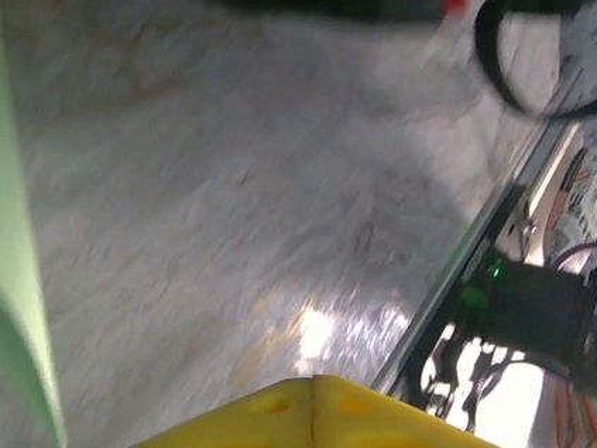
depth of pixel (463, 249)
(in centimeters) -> 36.5 centimeters
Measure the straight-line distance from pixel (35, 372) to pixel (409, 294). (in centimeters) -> 21.3 centimeters
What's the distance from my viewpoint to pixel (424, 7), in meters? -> 0.067 meters
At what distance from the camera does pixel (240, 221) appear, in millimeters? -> 186 millimeters
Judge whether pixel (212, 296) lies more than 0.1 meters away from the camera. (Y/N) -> Y
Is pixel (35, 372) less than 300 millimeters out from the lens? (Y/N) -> Y
